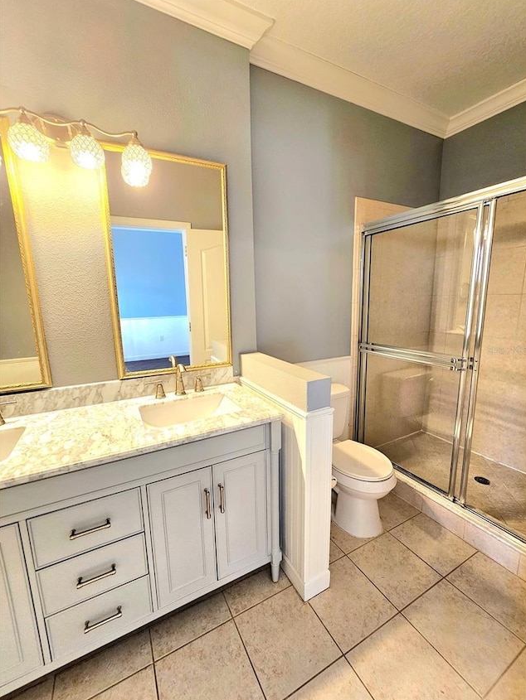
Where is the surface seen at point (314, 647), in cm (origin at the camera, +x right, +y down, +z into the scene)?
(20, 115, 114)

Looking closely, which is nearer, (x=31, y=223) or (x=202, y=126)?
(x=31, y=223)

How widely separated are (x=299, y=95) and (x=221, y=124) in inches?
24.6

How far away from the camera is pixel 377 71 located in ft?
5.76

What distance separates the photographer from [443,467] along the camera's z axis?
6.62 feet

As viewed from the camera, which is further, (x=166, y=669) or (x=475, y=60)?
(x=475, y=60)

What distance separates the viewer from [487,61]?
1.67m

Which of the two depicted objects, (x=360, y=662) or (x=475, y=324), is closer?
(x=360, y=662)

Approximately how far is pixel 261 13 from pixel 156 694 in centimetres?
279

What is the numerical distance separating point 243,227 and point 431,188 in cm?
179

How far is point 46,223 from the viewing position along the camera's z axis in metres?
1.21

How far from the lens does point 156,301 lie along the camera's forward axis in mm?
1459

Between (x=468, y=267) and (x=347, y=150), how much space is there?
112cm

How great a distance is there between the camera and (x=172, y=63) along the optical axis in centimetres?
133

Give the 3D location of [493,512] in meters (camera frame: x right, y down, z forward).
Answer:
(1.33, 0.94, 1.71)

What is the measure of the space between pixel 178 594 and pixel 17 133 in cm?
182

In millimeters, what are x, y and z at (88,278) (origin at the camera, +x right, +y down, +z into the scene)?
(-766, -313, 1299)

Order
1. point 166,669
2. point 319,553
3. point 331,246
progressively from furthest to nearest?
point 331,246 → point 319,553 → point 166,669

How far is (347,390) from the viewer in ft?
6.37

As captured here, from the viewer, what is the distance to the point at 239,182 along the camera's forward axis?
1558mm

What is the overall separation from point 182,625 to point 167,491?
63 centimetres

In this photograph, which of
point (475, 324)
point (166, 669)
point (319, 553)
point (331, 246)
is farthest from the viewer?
point (331, 246)

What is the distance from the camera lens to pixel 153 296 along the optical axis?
1435 mm
